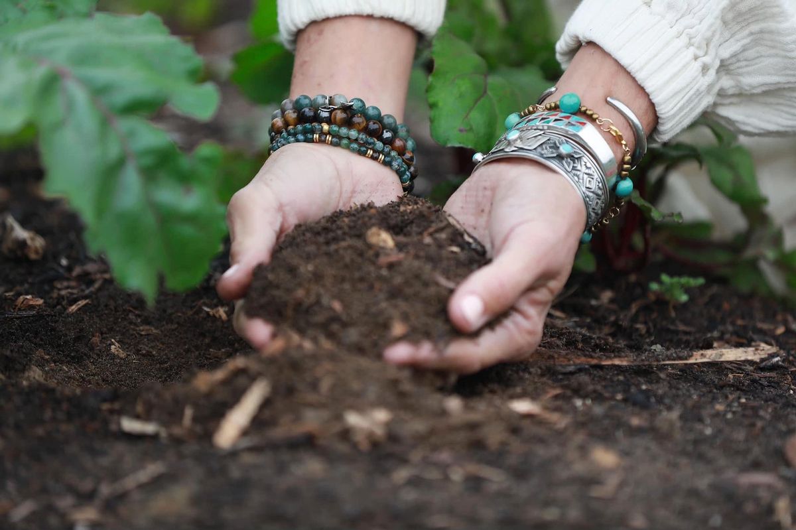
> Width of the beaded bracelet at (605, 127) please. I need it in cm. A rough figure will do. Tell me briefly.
The beaded bracelet at (605, 127) is roughly 6 cm across.
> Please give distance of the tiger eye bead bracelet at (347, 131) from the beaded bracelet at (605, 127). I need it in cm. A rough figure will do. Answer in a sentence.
Taking depth into account, the tiger eye bead bracelet at (347, 131) and the beaded bracelet at (605, 127) are 12 cm apart.
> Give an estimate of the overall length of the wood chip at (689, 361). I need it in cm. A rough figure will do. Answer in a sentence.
Physically, the wood chip at (689, 361) is about 11 cm in length.
